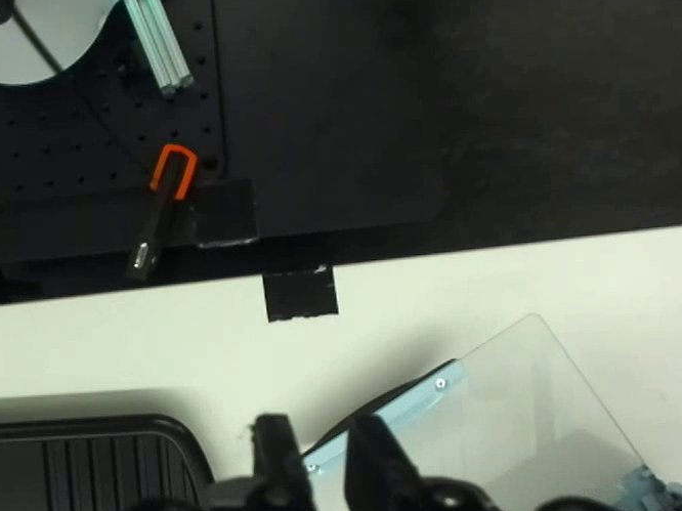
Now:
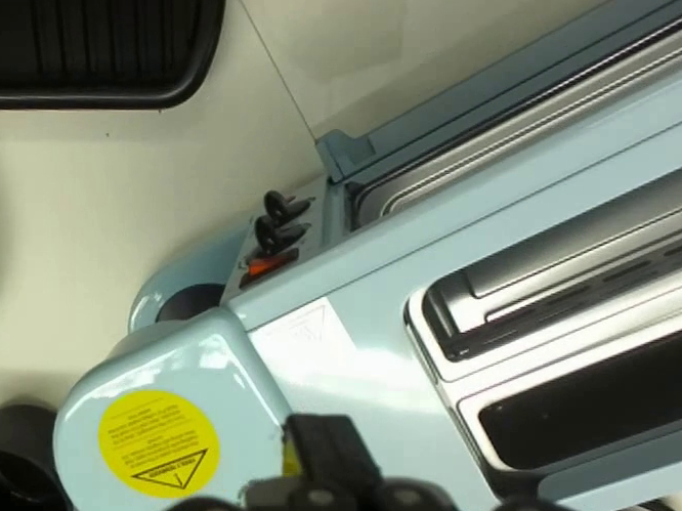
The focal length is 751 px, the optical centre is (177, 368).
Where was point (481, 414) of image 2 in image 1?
out of view
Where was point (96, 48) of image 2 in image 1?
out of view
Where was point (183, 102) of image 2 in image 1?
out of view
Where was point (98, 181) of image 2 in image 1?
out of view
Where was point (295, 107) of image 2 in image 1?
out of view
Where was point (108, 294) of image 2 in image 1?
out of view
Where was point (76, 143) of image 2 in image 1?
out of view
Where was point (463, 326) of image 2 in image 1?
out of view
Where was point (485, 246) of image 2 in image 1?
out of view
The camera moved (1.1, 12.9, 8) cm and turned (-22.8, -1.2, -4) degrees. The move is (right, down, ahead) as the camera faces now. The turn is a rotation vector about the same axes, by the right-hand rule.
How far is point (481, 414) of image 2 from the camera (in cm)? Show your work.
Match in image 1: out of view, so can't triangulate
Depth ≈ 37.5 cm
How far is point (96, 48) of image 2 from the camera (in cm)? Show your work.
Match in image 1: out of view, so can't triangulate
Depth ≈ 50.3 cm
